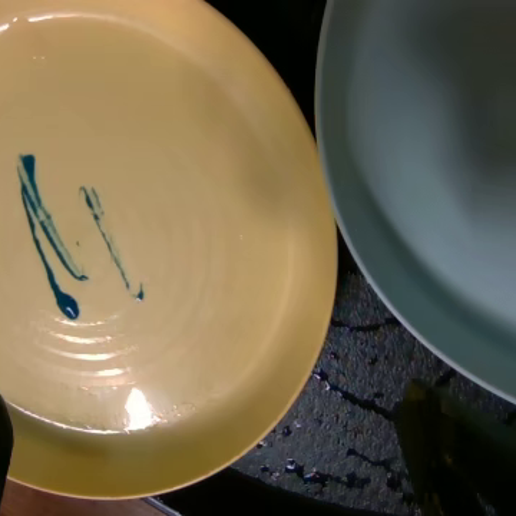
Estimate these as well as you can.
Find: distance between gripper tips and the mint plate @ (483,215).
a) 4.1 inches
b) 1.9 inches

a) 4.1 inches

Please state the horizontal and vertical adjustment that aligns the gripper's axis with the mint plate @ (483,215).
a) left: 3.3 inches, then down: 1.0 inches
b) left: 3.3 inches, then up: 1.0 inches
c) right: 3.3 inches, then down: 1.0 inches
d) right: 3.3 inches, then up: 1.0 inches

d) right: 3.3 inches, then up: 1.0 inches

